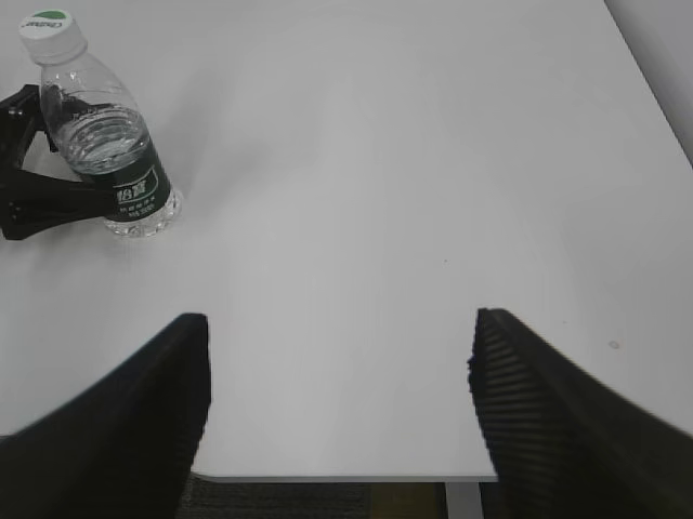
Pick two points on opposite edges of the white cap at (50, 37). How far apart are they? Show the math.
Actual size ≈ 3.1 cm
Edges: (28, 49), (76, 24)
Size in pixels = √((76 - 28)² + (49 - 24)²) = 54 px
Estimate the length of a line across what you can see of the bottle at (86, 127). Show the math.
Actual size ≈ 5.7 cm
Edges: (56, 144), (133, 102)
Size in pixels = √((133 - 56)² + (144 - 102)²) = 88 px
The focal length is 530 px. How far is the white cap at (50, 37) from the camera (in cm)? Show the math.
Depth = focal length · actual size / size in pixels = 530 · 3.1 / 54 = 30.4 cm
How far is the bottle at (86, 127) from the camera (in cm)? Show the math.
Depth = focal length · actual size / size in pixels = 530 · 5.7 / 88 = 34.3 cm
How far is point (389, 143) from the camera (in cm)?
48.7
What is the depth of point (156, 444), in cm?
9.0
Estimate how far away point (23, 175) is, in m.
0.350
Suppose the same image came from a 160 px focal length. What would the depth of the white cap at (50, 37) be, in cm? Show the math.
Depth = focal length · actual size / size in pixels = 160 · 3.1 / 54 = 9.2 cm
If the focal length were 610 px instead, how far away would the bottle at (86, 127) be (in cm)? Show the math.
Depth = focal length · actual size / size in pixels = 610 · 5.7 / 88 = 39.5 cm
